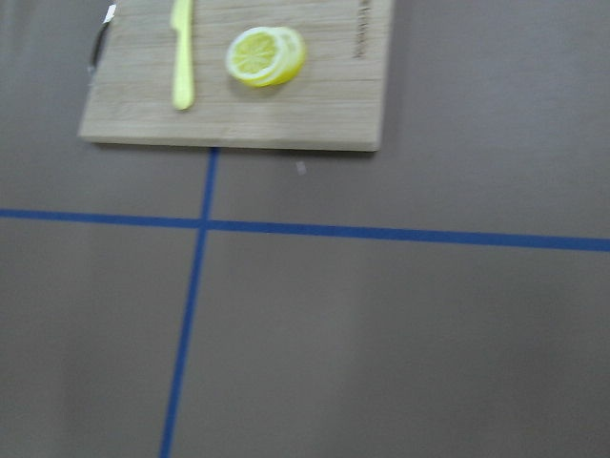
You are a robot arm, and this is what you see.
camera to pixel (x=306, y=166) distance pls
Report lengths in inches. 16.4 inches
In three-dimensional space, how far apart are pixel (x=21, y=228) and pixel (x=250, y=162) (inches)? 11.1 inches
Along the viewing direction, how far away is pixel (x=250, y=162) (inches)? 17.2 inches
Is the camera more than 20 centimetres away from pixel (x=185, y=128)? yes
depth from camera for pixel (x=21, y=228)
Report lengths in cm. 49.8 centimetres
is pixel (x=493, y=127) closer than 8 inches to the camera no
